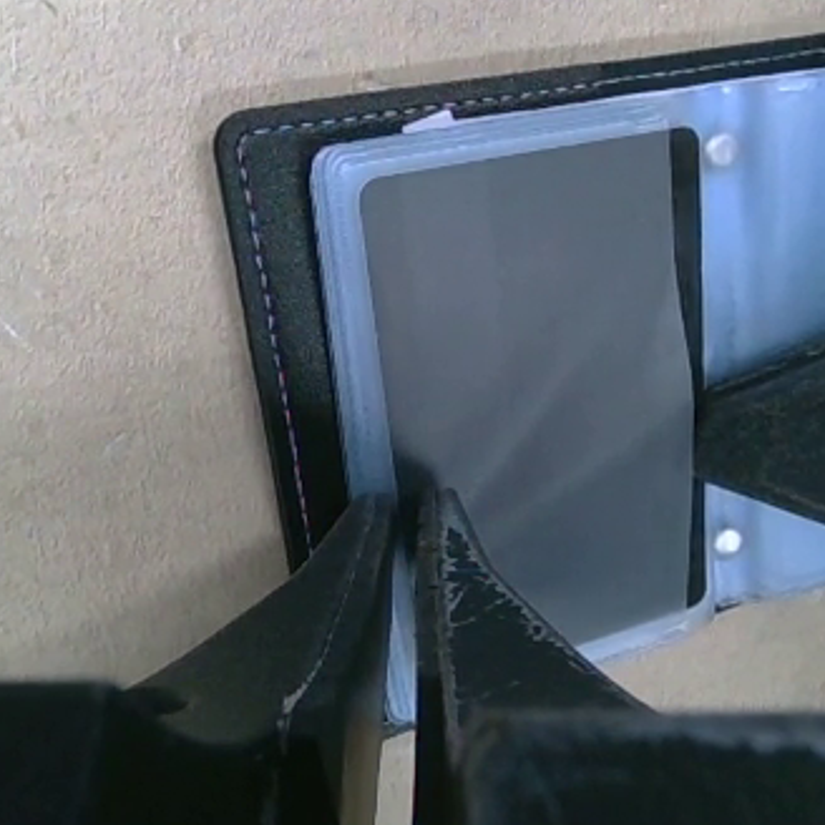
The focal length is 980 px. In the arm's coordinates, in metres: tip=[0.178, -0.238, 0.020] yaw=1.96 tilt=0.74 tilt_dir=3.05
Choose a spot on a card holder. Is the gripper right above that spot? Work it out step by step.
Card holder: pixel (257, 315)
Where the gripper would land: (386, 494)
Gap right in the picture ≈ -0.021 m
Gap up in the picture ≈ 0.031 m
Picture right, in the arm's axes = (cos(yaw), sin(yaw)) = (cos(1.96), sin(1.96)) = (-0.379, 0.925)
Picture up, in the arm's axes = (-sin(yaw), cos(yaw)) = (-0.925, -0.379)
Move = gap right * picture right + gap up * picture up = -0.021 * (-0.379, 0.925) + 0.031 * (-0.925, -0.379) = (-0.021, -0.031) m
Target = tip + move = (0.178, -0.238) + (-0.021, -0.031) = (0.157, -0.269) m
Length of the move = sqrt((-0.021)^2 + (-0.031)^2) = 0.037 m
Lined up (within 0.02 m)? 0.037 >= 0.02, so no
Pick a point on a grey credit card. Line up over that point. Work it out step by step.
Grey credit card: pixel (524, 388)
Where the gripper would land: (386, 494)
Gap right in the picture ≈ 0.019 m
Gap up in the picture ≈ 0.018 m
Picture right, in the arm's axes = (cos(yaw), sin(yaw)) = (cos(1.96), sin(1.96)) = (-0.379, 0.925)
Picture up, in the arm's axes = (-sin(yaw), cos(yaw)) = (-0.925, -0.379)
Move = gap right * picture right + gap up * picture up = 0.019 * (-0.379, 0.925) + 0.018 * (-0.925, -0.379) = (-0.024, 0.011) m
Target = tip + move = (0.178, -0.238) + (-0.024, 0.011) = (0.154, -0.227) m
Length of the move = sqrt((-0.024)^2 + 0.011^2) = 0.026 m
Lined up already (within 0.02 m)? 0.026 >= 0.02, so no
